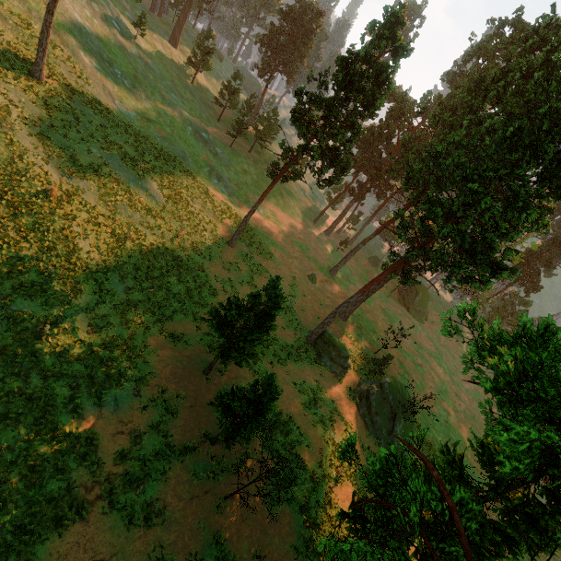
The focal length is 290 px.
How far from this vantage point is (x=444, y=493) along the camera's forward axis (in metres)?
4.54

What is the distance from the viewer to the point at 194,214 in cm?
3122

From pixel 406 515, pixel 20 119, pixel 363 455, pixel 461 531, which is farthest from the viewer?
pixel 363 455

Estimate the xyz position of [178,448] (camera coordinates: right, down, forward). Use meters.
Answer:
(-5.39, 8.80, 15.41)

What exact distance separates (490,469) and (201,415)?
14.3m

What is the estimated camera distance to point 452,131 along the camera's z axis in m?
32.2

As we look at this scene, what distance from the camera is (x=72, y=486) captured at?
38.6ft

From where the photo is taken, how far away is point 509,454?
6164 millimetres

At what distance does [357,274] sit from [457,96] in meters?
32.1

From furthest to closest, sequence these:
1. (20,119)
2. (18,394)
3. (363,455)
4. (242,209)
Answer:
1. (242,209)
2. (363,455)
3. (20,119)
4. (18,394)

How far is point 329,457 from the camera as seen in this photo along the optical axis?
73.0 ft

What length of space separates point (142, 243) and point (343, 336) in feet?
83.9

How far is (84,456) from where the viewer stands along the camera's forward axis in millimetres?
12651

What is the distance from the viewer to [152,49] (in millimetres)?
46998

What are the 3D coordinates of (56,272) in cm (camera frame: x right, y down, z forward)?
(-1291, -48, 1675)

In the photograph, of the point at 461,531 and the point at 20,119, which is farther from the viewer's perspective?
the point at 20,119

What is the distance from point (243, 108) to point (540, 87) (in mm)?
46646

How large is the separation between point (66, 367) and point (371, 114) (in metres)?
28.7

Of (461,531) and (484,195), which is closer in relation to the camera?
(461,531)

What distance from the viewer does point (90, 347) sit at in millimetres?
16286

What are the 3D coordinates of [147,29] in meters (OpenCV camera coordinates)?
(-22.29, -42.04, 48.96)

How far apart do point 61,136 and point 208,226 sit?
14.4 m
